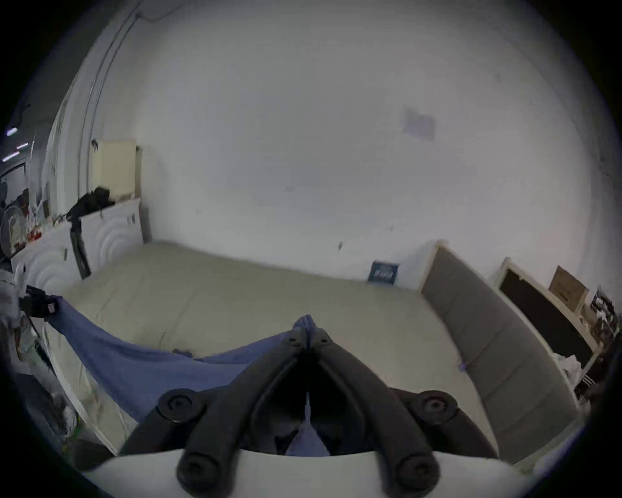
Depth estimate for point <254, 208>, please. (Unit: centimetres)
106.0
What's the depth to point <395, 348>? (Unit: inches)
24.7
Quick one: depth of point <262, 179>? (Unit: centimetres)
99.9
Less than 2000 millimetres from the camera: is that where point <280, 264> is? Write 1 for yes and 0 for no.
1
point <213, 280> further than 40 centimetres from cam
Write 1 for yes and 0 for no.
1
